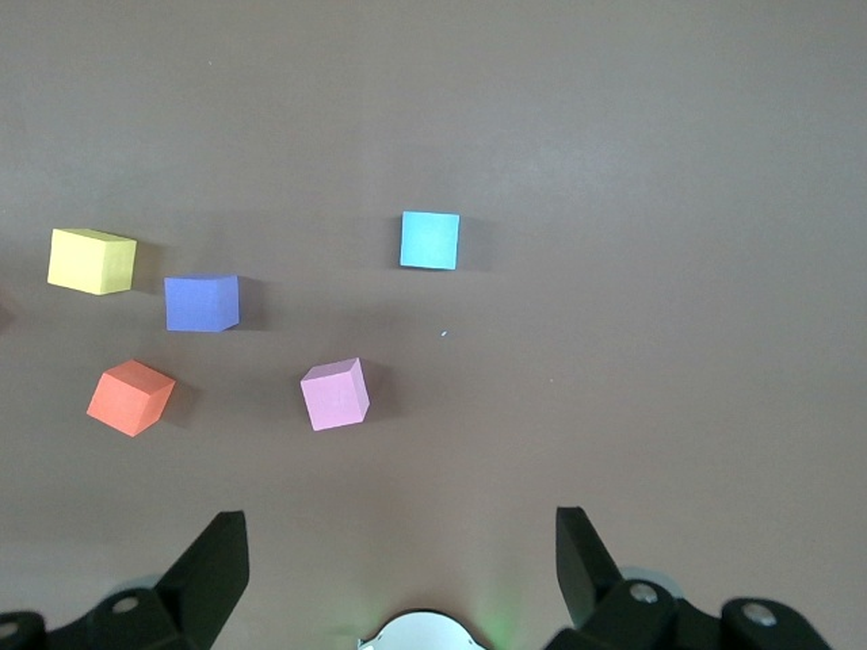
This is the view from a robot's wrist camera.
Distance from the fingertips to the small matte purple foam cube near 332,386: 44.0cm.
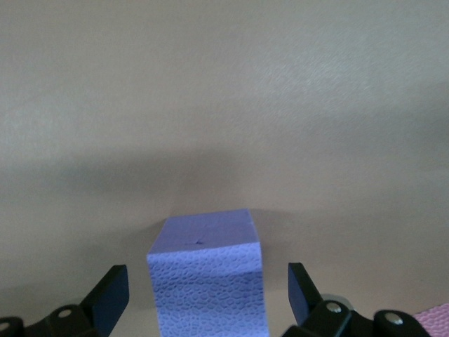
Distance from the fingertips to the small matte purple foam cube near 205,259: 2.7cm.
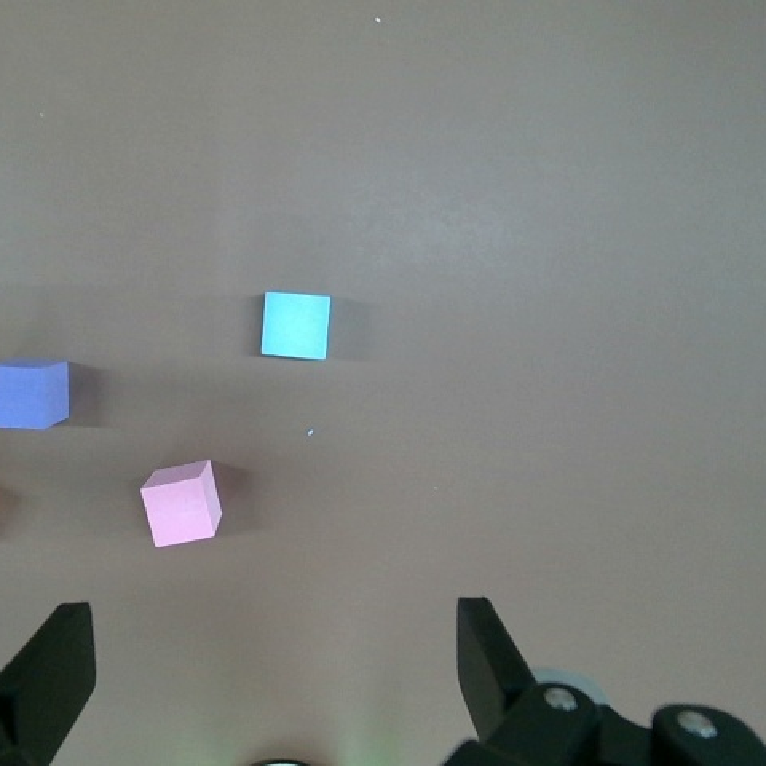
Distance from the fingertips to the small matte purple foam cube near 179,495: 44.4cm.
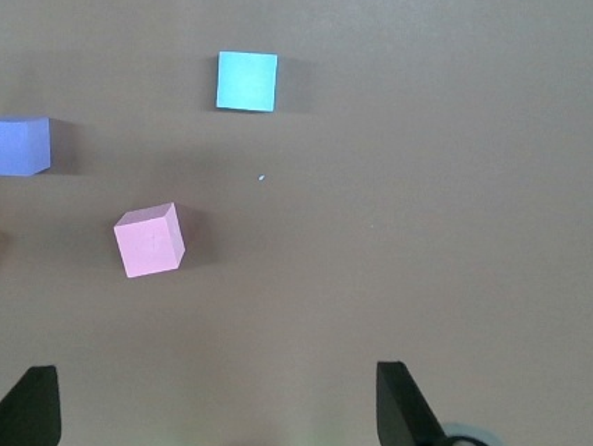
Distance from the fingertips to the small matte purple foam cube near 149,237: 43.9cm.
